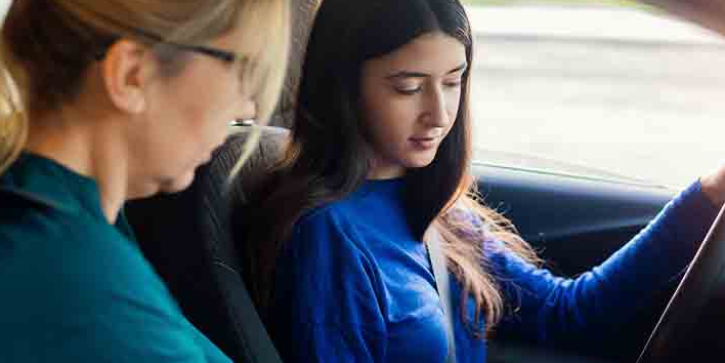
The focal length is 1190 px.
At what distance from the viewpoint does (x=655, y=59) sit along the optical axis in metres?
8.15

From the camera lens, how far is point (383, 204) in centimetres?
185

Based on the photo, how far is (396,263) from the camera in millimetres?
1826

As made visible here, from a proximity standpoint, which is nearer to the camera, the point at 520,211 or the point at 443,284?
the point at 443,284

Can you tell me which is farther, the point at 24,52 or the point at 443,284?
the point at 443,284

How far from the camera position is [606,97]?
6.74m

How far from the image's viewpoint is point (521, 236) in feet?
8.43

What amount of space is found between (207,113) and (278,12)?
12 centimetres

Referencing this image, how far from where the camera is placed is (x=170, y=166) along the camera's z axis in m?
1.16

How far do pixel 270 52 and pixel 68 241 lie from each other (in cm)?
28

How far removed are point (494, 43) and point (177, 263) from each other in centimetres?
697

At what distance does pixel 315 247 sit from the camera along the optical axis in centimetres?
172

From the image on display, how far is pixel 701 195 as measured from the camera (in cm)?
188

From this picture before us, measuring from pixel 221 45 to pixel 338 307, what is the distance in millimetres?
633

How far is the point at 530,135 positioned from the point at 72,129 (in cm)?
453

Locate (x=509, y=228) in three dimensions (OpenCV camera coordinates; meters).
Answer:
(0.32, 0.10, 2.56)

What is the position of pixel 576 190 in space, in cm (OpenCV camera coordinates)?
(48, 2, 264)

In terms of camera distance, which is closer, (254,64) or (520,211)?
(254,64)

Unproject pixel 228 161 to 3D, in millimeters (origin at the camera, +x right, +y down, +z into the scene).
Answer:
(-201, -30, 1802)

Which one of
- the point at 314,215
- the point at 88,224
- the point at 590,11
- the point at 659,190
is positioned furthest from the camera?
the point at 590,11

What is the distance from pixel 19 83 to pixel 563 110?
539 centimetres

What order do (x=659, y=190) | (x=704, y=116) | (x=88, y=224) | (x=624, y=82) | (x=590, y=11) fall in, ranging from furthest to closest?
(x=590, y=11), (x=624, y=82), (x=704, y=116), (x=659, y=190), (x=88, y=224)

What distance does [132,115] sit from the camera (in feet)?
3.68
